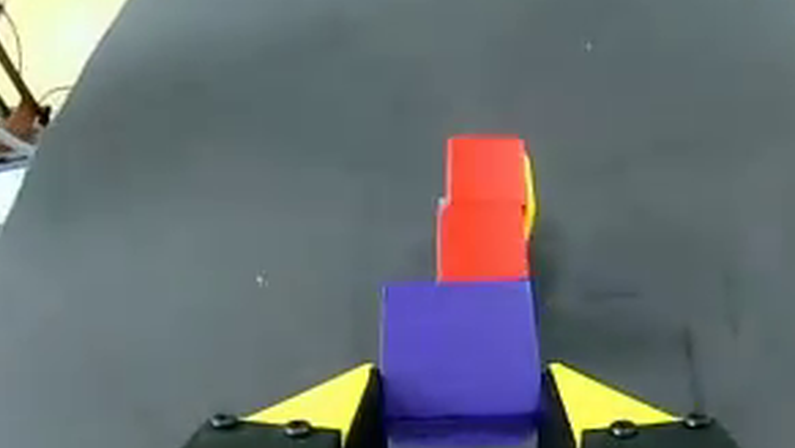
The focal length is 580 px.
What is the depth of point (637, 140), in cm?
38.1
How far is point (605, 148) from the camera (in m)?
0.375
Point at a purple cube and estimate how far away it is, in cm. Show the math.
Pixel: (460, 361)
Endpoints: (381, 363), (539, 363)
Span in the image = 539 − 381 = 158 px
Physical span ≈ 2.9 cm
Depth = focal length × physical span ÷ span in the image = 580 × 2.9 ÷ 158 = 10.6 cm
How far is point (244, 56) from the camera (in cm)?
42.0
